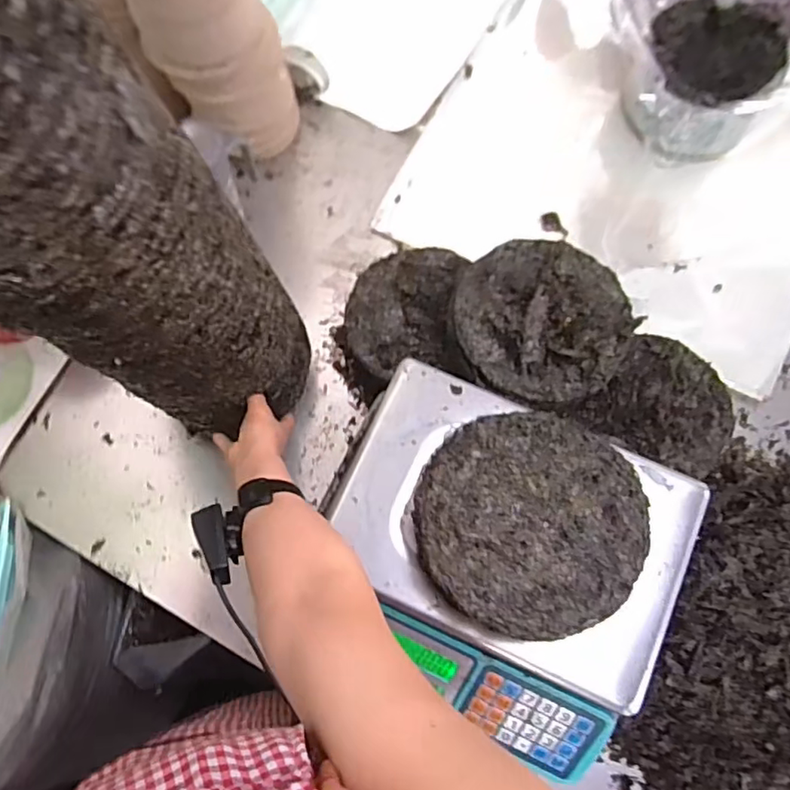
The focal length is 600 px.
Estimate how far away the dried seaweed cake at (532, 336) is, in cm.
66.4
